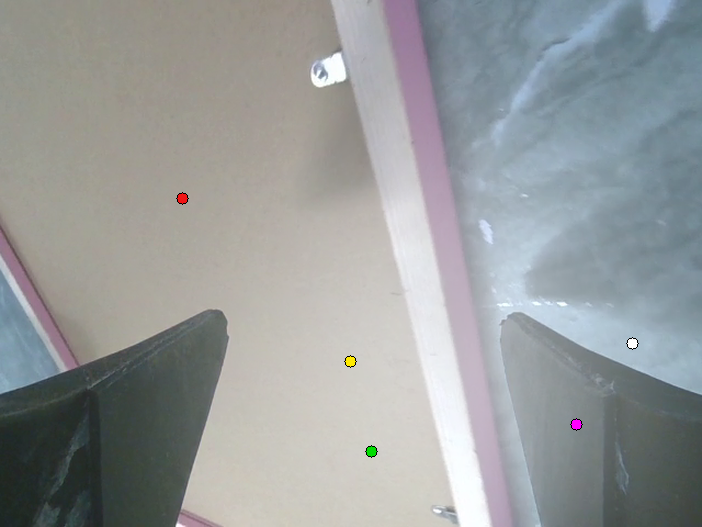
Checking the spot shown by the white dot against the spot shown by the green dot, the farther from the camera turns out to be the spot shown by the green dot.
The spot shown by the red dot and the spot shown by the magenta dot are 19.5 centimeters apart.
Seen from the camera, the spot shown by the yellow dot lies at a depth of 21.5 centimeters.
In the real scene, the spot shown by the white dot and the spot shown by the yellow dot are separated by 11.5 centimeters, point to point.
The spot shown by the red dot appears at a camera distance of 22.8 centimeters.
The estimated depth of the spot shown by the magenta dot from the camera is 9.0 centimeters.
